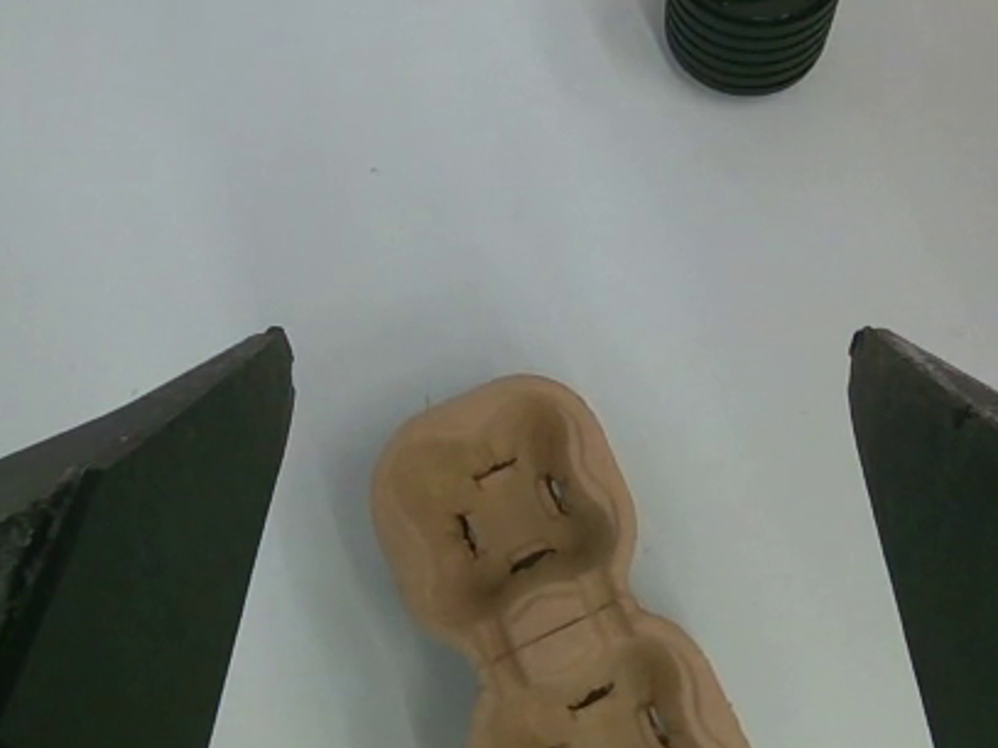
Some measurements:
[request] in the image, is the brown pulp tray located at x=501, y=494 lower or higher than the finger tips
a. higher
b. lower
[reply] b
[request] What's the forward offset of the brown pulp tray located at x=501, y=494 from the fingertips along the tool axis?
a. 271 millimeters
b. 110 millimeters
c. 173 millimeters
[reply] b
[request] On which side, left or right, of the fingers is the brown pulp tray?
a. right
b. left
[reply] b
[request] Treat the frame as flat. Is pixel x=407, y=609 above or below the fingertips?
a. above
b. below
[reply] b
